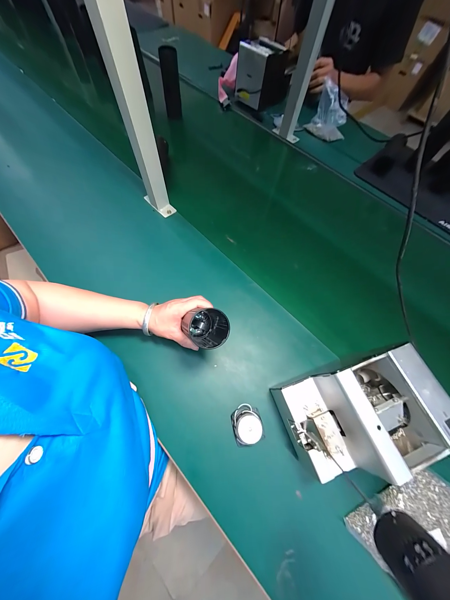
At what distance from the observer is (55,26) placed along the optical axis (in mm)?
1066

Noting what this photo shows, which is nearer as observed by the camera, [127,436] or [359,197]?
[127,436]

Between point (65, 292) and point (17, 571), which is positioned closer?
point (17, 571)

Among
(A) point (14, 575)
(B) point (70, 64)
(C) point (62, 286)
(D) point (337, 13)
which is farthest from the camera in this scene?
(B) point (70, 64)

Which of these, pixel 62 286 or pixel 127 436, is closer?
pixel 127 436

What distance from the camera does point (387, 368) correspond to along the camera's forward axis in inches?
11.00

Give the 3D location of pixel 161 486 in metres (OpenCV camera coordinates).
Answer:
(-0.115, 0.339, 0.366)

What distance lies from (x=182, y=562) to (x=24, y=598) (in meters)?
1.129

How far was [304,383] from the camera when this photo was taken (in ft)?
1.026

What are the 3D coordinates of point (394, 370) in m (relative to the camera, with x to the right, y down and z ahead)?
(0.228, 0.095, 0.271)

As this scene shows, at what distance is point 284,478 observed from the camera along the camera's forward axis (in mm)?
331

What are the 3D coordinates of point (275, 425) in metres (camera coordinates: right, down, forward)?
(0.089, 0.222, 0.356)

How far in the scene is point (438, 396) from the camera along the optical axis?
0.250 m

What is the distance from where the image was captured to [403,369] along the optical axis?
0.858ft

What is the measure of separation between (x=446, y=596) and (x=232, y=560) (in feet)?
3.672

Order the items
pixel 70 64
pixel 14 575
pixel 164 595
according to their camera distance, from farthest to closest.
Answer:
pixel 70 64, pixel 164 595, pixel 14 575

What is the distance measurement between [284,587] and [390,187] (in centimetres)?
99.5

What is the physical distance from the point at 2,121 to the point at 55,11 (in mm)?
843

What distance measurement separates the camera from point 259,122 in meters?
0.786

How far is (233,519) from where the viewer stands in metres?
0.307

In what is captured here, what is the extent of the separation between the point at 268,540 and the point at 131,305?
421mm

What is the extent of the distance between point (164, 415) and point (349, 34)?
54.46 inches

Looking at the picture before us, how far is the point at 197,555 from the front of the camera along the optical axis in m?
0.819
